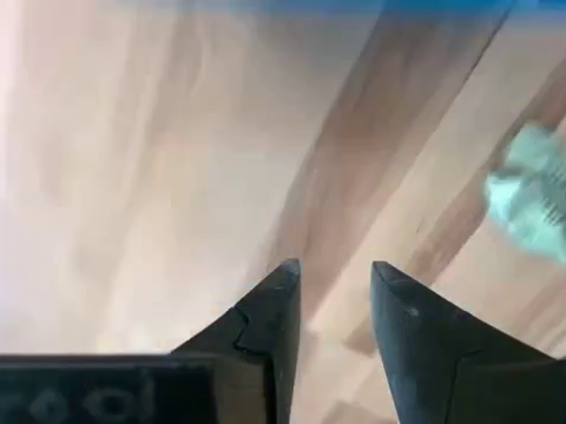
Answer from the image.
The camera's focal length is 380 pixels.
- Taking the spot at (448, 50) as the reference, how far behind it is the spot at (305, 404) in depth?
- The spot at (305, 404) is 9.3cm farther back.
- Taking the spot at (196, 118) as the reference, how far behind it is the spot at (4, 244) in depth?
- The spot at (4, 244) is 4.5cm farther back.
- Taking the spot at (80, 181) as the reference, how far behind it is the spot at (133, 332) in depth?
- The spot at (133, 332) is 3.9cm farther back.
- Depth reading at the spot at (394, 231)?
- Looks like 17.7cm.
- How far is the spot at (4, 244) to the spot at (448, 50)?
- 23.9cm
